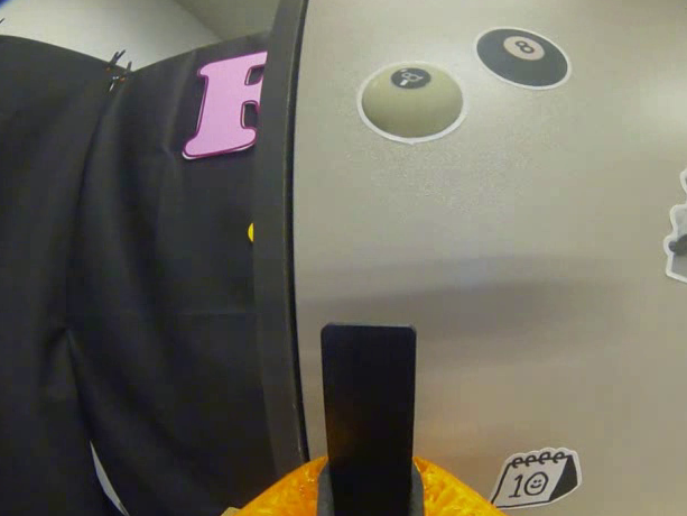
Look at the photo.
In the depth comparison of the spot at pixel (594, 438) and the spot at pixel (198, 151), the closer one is the spot at pixel (594, 438).
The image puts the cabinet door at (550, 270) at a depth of 0.118m.
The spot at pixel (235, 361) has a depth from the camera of 0.318m.
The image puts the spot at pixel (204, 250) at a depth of 0.332m.
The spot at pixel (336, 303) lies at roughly 0.130m from the camera.
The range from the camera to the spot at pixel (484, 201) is 0.124m.
